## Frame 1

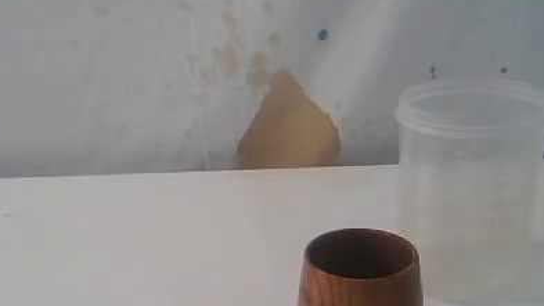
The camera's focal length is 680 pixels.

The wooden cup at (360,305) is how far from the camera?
38.4 centimetres
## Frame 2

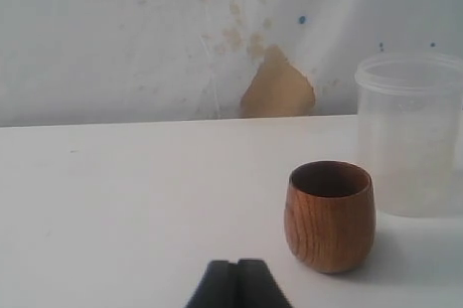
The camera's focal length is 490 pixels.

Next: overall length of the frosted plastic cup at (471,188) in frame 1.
16.9 centimetres
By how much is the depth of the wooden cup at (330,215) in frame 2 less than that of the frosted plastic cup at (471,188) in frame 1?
8.1 centimetres
